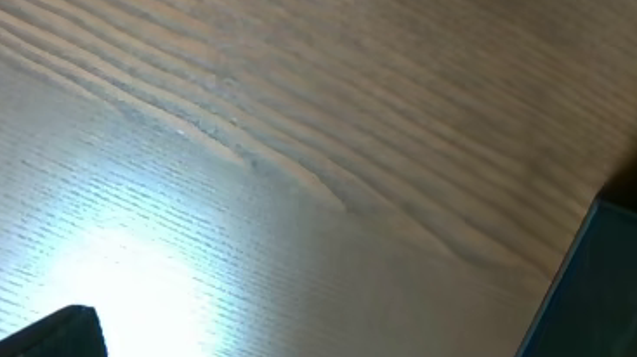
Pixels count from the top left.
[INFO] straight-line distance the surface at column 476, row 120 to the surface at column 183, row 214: 18.0 cm
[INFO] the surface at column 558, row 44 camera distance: 32.4 cm
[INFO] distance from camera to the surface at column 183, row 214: 33.1 cm
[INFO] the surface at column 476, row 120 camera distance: 33.0 cm
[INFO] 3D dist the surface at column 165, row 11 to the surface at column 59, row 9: 5.5 cm
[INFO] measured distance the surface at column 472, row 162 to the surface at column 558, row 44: 8.7 cm
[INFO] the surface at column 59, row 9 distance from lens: 30.5 cm
